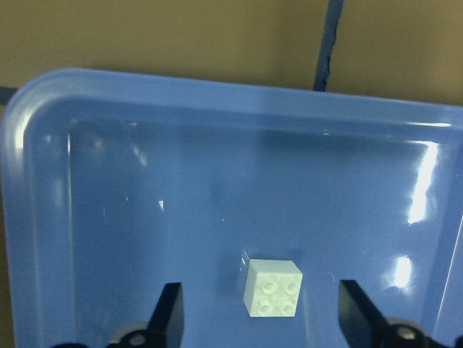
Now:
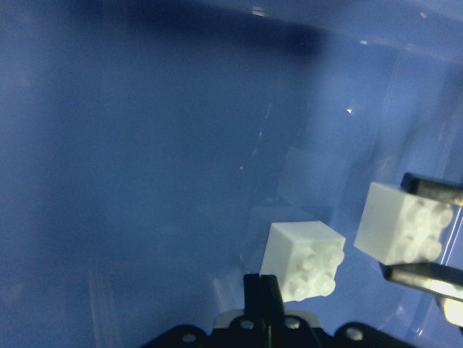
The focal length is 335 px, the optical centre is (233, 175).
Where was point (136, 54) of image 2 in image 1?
[153, 155]
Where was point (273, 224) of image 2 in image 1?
[250, 259]
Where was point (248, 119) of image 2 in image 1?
[226, 188]
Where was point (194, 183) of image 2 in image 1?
[190, 228]
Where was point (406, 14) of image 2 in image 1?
[327, 121]
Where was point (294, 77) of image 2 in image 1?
[258, 160]
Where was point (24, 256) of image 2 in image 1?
[90, 265]
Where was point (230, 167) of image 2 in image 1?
[215, 218]
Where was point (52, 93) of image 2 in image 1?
[108, 177]
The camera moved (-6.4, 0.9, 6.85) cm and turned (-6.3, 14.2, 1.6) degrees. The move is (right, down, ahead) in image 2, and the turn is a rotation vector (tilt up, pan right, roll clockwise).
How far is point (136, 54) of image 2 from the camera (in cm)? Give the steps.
In image 1: (153, 155)
Lens distortion: small
Without the rotation = (153, 155) rotated by (6.3, -14.2, -1.6) degrees = (55, 117)
Disparity in x = 55 - 136 = -81 px
Pixels from centre = 55 - 233 = -178 px
Depth = (focal length * move right - pixels from centre * move ahead) / disparity = (335 * (-6.4) - (-178) * 6.85) / (-81) = (-2144 - (-1219.3)) / (-81) = -924.7 / (-81) = 11.4 cm
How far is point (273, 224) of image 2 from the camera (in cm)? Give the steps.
In image 1: (250, 259)
Lens distortion: small
Without the rotation = (250, 259) rotated by (6.3, -14.2, -1.6) degrees = (168, 222)
Disparity in x = 168 - 273 = -105 px
Pixels from centre = 168 - 233 = -65 px
Depth = (focal length * move right - pixels from centre * move ahead) / disparity = (335 * (-6.4) - (-65) * 6.85) / (-105) = (-2144 - (-445.25)) / (-105) = -1698.75 / (-105) = 16.2 cm
